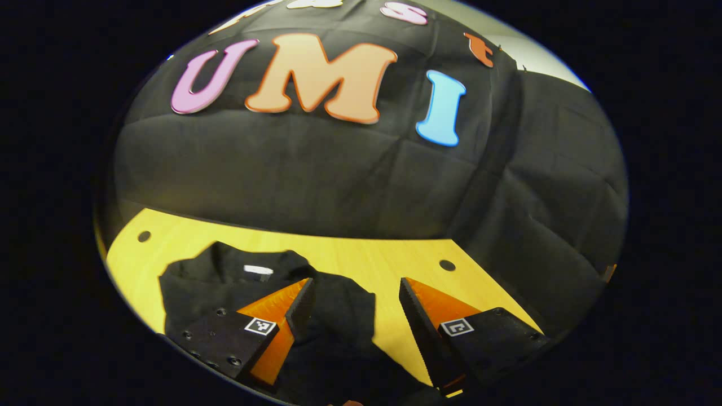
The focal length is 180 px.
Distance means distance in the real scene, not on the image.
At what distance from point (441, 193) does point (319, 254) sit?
0.427 metres

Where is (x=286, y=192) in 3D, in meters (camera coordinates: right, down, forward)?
(-0.192, -0.036, 0.430)

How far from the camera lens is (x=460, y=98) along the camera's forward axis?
1.343 feet

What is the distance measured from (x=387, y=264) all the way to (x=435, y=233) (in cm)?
31.2

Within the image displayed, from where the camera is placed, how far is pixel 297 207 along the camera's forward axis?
1.496 feet

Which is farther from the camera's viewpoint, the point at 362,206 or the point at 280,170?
the point at 362,206

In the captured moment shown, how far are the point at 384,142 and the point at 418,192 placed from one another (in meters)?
0.198

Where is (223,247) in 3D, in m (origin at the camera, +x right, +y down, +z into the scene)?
(-0.301, 0.105, 0.295)

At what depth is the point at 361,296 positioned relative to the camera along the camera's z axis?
285mm

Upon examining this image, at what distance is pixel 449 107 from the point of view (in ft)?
1.356

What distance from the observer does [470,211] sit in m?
0.626

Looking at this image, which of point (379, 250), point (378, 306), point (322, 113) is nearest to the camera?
point (378, 306)

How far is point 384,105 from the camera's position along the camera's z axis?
386mm

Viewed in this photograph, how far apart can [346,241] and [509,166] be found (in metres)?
0.744

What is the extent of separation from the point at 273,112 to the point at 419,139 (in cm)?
38.8

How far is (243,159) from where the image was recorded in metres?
0.364

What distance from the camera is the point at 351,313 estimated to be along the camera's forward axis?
24.0 centimetres

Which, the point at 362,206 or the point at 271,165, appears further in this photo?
the point at 362,206

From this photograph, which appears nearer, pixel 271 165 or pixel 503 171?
pixel 271 165

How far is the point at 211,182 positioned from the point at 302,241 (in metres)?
0.322

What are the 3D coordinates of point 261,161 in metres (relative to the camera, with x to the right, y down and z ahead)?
(-0.243, -0.120, 0.377)

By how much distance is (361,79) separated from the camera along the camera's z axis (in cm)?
34.1

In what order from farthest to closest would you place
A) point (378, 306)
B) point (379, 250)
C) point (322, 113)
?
point (379, 250)
point (322, 113)
point (378, 306)
